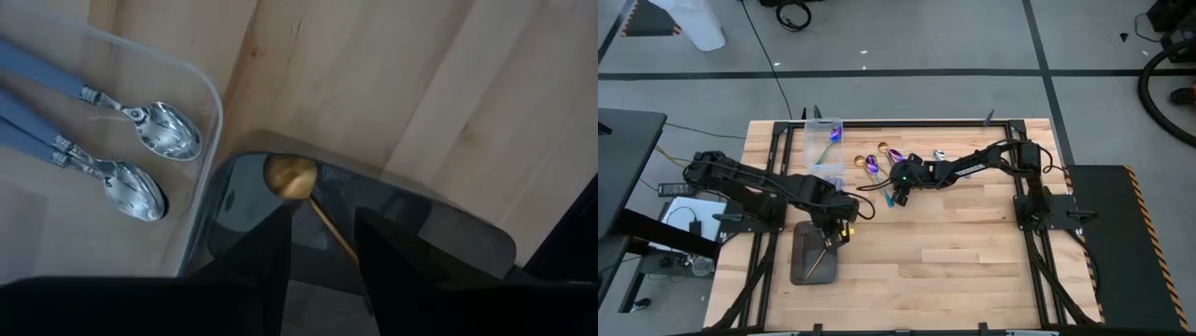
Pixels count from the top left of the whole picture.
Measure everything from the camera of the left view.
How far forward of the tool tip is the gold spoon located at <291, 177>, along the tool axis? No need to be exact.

12 centimeters.

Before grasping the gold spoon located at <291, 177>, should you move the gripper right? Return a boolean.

False

